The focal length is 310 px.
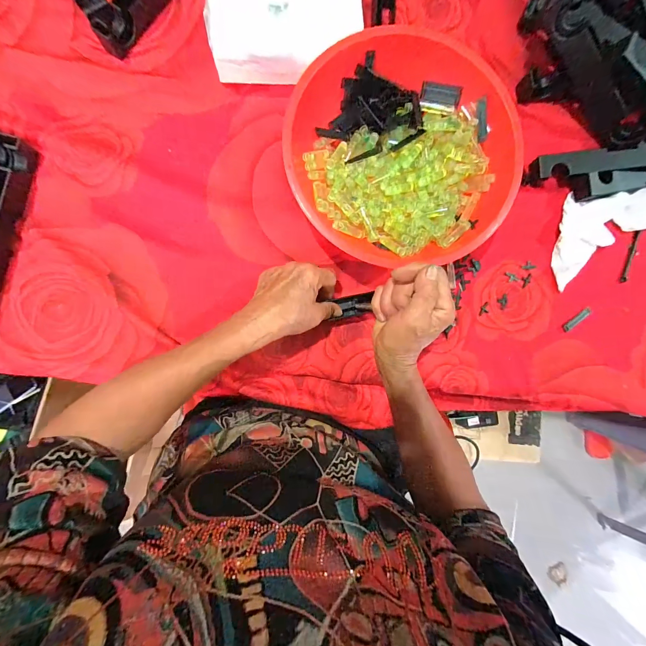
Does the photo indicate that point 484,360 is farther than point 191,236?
Yes

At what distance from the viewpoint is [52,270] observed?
346 millimetres

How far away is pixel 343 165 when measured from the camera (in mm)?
365

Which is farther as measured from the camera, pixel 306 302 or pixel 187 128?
pixel 187 128

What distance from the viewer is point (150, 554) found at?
0.620 ft

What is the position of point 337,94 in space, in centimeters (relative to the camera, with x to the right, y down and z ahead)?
(1.7, -26.0, 35.2)

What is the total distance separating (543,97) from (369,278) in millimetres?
338

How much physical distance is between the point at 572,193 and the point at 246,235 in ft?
1.381

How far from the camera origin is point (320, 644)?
156 millimetres

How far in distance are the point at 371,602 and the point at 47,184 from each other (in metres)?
0.497

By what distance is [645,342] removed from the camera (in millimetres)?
419

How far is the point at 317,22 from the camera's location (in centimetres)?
33.1

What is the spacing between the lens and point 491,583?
24.1cm

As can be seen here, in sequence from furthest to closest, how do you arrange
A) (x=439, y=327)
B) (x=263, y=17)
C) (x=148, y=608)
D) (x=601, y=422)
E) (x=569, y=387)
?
(x=601, y=422), (x=569, y=387), (x=263, y=17), (x=439, y=327), (x=148, y=608)

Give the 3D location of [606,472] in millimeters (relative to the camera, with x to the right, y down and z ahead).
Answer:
(858, 453, 934)

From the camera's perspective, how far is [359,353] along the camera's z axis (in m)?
0.381

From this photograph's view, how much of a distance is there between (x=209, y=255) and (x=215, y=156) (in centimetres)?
11.7

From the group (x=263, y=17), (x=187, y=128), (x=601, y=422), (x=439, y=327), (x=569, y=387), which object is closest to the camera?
(x=439, y=327)

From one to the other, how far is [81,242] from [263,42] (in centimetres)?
29.6

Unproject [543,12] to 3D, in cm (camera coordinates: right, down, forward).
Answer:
(27.7, -38.9, 38.7)

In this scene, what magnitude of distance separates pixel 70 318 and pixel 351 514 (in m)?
0.361

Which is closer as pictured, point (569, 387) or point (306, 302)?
point (306, 302)

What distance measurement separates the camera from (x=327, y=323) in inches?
14.89
